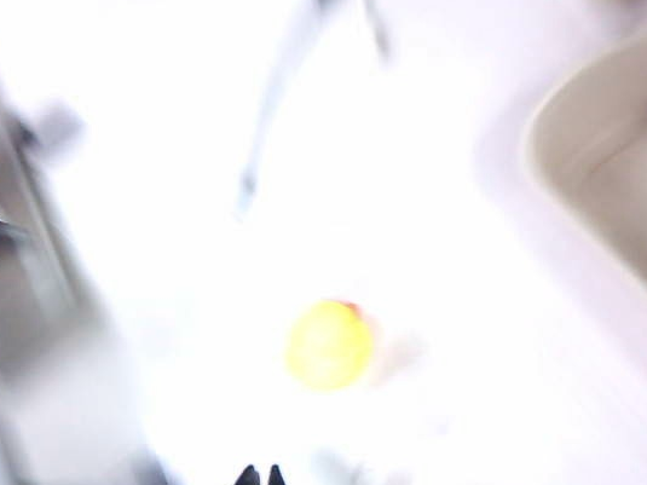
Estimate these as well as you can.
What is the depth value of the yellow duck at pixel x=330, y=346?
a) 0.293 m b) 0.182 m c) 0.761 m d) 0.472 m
a) 0.293 m
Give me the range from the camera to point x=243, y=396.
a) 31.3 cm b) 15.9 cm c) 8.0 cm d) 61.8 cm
a) 31.3 cm
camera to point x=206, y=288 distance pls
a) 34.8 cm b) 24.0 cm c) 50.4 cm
a) 34.8 cm
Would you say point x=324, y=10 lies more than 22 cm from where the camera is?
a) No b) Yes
b) Yes
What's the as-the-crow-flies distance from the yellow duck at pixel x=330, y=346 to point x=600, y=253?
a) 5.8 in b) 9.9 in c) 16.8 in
a) 5.8 in
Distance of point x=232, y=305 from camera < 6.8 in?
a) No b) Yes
a) No
